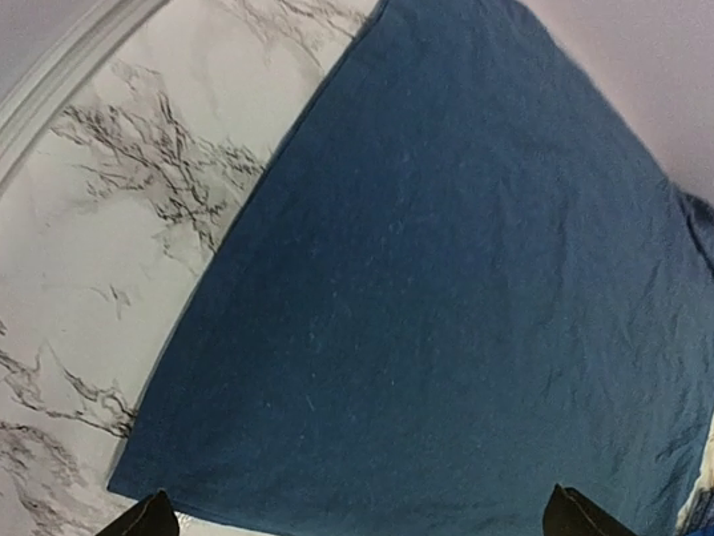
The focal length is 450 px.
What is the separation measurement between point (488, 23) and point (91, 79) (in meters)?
0.326

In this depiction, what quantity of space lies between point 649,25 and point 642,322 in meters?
0.311

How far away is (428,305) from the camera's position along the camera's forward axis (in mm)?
290

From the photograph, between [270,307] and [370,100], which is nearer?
[270,307]

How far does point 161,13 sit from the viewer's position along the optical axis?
232mm

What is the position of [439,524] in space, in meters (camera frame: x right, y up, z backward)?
(0.058, -0.179, -0.275)

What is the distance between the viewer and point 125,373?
0.206 meters

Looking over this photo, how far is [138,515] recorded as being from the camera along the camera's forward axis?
0.076 meters

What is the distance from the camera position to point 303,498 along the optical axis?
237 mm

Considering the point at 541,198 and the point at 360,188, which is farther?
the point at 541,198

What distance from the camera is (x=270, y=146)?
10.01 inches

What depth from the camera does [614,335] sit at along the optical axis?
383mm

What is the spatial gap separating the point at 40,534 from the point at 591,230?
1.564 ft

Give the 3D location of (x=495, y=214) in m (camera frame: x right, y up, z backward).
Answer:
(0.104, 0.040, -0.325)

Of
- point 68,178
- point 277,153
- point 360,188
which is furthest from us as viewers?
point 360,188

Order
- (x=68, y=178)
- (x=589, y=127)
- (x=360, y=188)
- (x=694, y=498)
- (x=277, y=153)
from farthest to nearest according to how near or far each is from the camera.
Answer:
(x=694, y=498) > (x=589, y=127) > (x=360, y=188) > (x=277, y=153) > (x=68, y=178)

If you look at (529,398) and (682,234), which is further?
(682,234)

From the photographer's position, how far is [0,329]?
0.586 feet

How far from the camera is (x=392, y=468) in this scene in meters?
0.265

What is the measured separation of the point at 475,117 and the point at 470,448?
247 mm

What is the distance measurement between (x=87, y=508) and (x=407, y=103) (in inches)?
12.75

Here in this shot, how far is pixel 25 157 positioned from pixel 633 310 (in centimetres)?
52.1

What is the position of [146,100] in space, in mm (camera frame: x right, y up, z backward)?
(-119, 96, -225)
